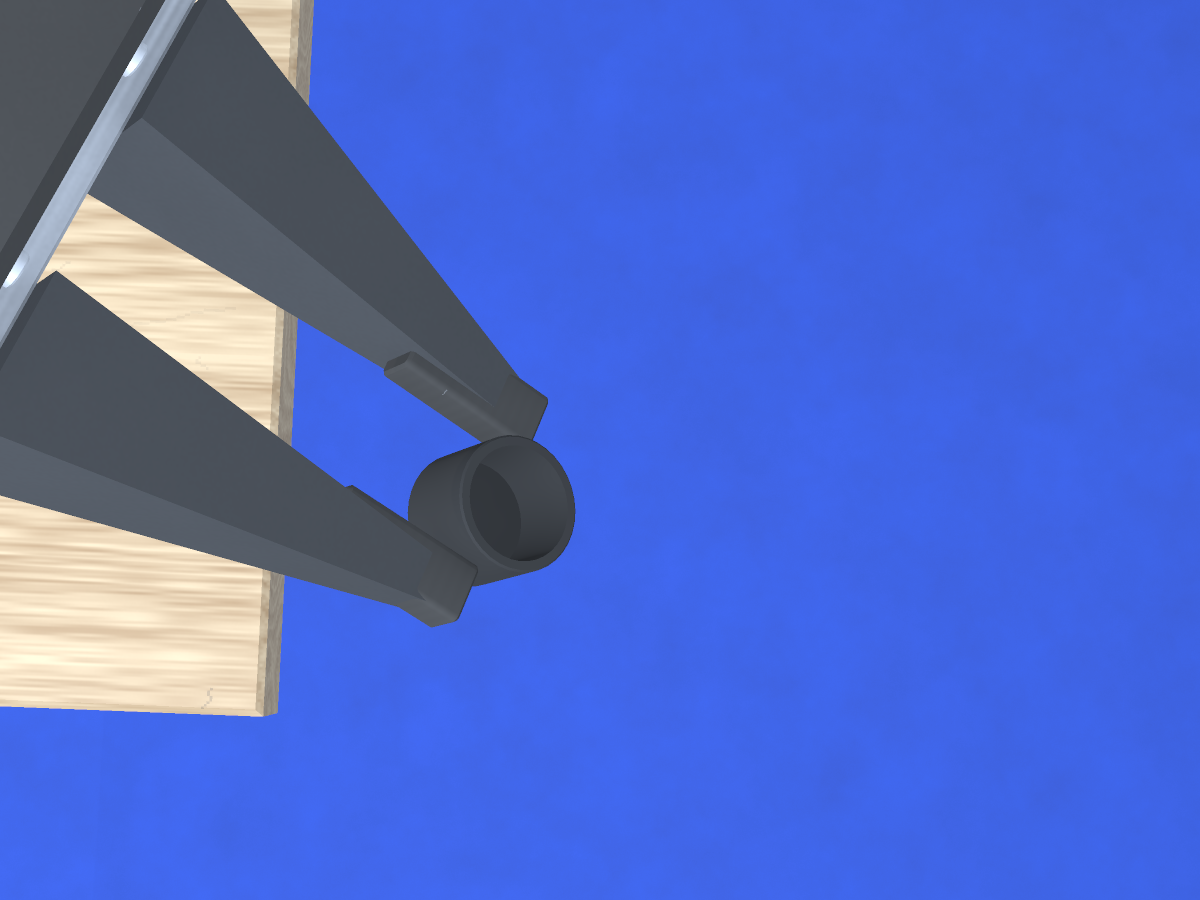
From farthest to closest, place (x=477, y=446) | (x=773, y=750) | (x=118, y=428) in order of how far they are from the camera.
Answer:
(x=773, y=750), (x=477, y=446), (x=118, y=428)

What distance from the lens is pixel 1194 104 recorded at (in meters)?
1.567

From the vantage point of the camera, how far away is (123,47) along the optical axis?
0.270 meters

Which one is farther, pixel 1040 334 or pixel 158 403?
pixel 1040 334

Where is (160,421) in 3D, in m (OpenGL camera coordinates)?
(-0.056, 0.004, -0.275)

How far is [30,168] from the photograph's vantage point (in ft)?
0.848

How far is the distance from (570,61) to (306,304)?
4.244 feet

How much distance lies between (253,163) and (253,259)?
0.054ft

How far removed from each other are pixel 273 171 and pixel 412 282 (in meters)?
0.027

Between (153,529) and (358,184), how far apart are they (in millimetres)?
56

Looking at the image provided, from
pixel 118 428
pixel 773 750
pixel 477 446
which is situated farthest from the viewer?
pixel 773 750

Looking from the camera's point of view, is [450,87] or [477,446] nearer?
[477,446]

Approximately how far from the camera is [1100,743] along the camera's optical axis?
1530mm

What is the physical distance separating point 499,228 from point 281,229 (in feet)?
4.195

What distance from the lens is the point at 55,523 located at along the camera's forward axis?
610 millimetres

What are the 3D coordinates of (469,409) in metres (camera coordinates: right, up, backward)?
(-0.019, 0.006, -0.313)

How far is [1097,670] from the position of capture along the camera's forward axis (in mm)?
1534

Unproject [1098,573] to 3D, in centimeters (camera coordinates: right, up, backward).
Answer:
(35.8, -8.9, -154.0)

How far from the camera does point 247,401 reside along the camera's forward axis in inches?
24.10

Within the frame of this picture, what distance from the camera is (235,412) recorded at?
283mm

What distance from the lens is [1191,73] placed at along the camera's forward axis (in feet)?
5.149

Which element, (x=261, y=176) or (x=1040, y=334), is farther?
(x=1040, y=334)

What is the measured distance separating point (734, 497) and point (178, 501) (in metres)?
1.280
